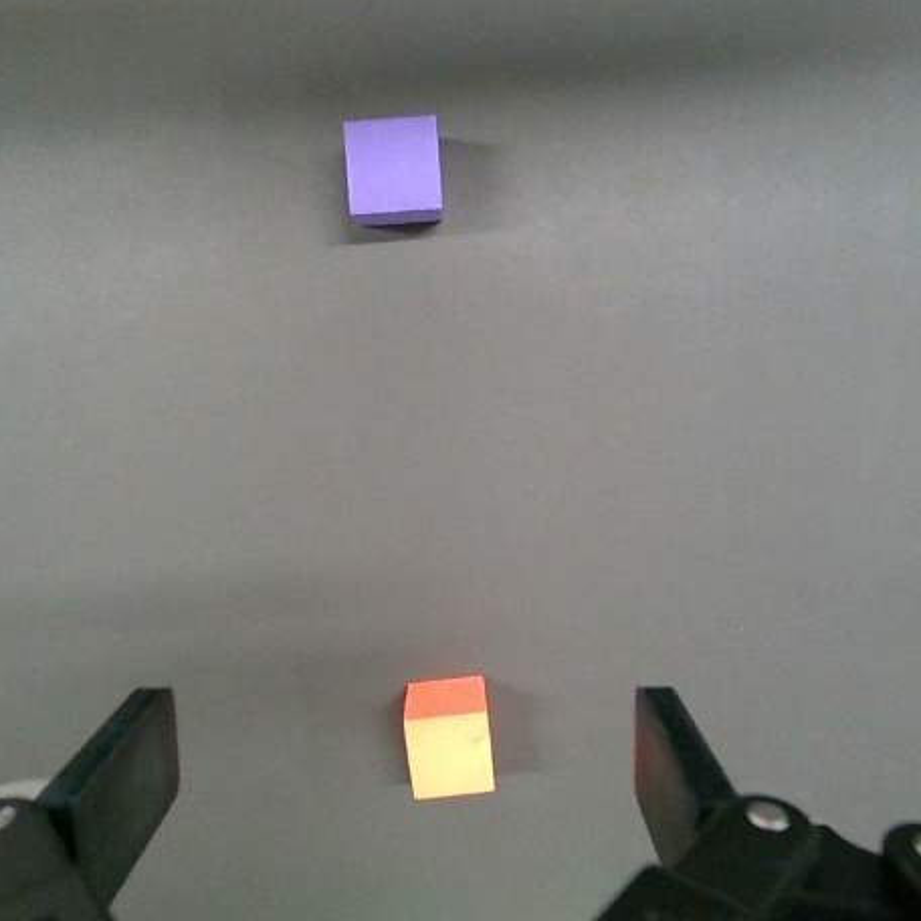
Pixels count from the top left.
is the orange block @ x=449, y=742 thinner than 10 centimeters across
Yes.
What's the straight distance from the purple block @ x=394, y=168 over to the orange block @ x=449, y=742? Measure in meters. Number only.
0.403
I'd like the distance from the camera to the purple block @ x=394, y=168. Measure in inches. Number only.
20.1
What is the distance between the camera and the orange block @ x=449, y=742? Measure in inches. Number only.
22.3
